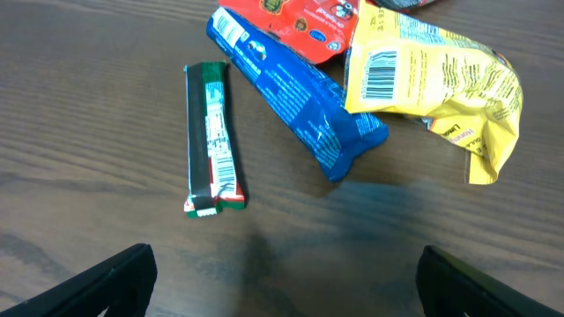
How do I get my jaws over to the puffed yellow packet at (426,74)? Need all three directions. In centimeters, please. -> Right by 9.0 cm / up by 4.2 cm / forward by 11.3 cm.
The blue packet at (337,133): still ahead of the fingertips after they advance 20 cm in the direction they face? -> No.
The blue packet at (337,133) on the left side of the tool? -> No.
